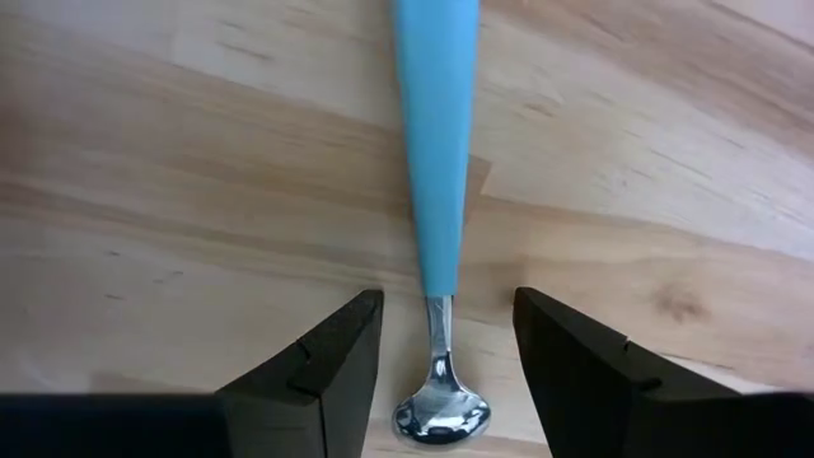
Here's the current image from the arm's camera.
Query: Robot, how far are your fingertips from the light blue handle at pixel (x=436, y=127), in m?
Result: 0.051 meters.
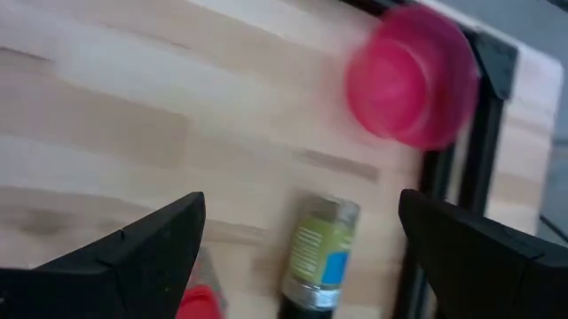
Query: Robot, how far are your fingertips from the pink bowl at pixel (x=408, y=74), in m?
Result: 0.231 meters.
